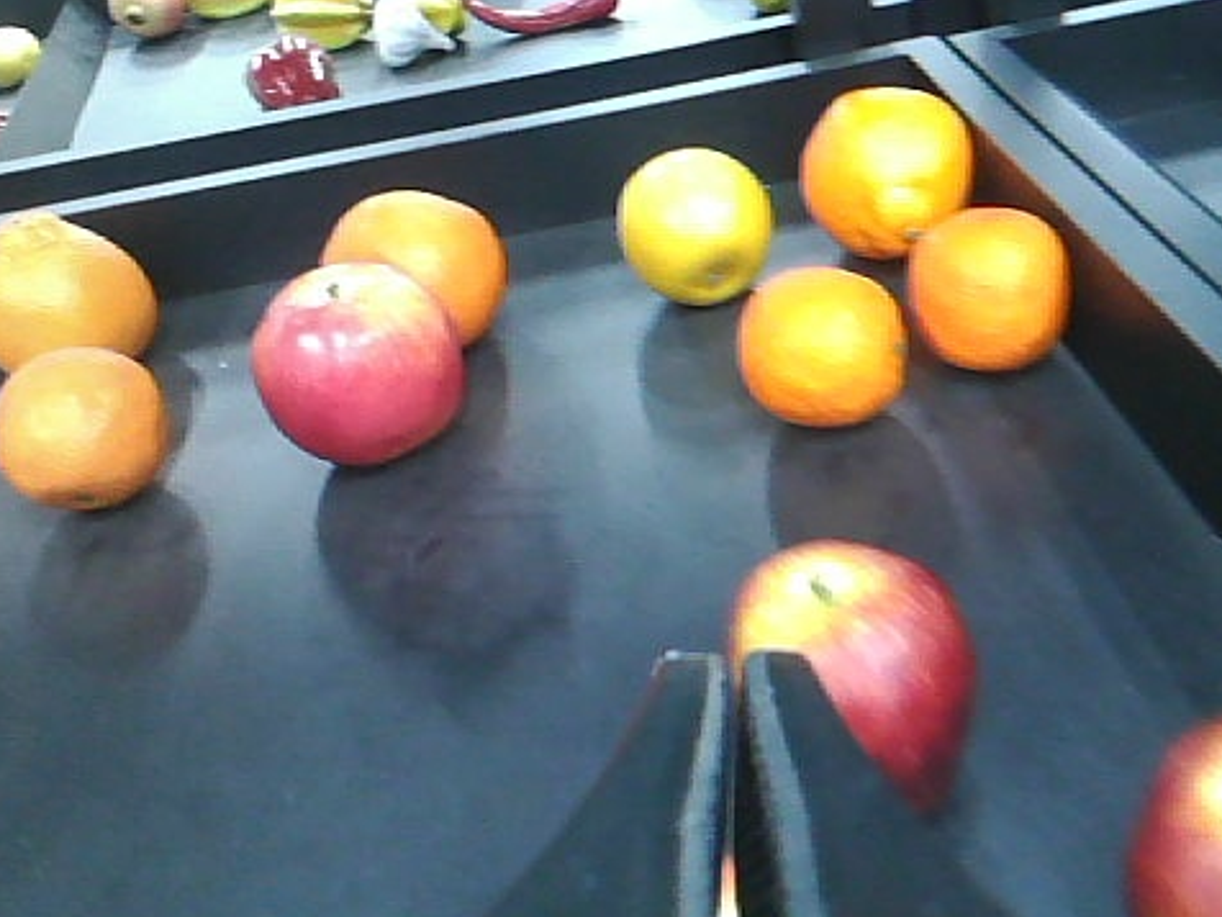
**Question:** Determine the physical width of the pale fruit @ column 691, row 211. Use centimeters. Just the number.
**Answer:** 8.5

